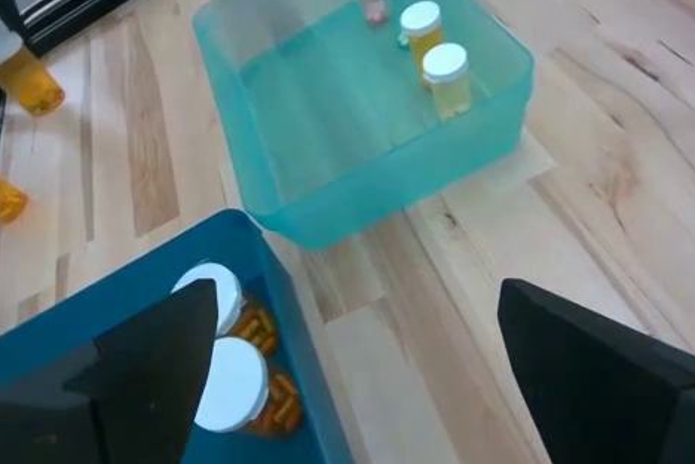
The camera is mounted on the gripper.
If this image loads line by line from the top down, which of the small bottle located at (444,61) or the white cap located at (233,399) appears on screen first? the small bottle
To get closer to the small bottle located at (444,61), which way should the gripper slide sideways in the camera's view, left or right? right
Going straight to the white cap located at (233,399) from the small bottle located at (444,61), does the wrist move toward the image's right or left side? left
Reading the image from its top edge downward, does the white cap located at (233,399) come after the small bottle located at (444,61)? yes
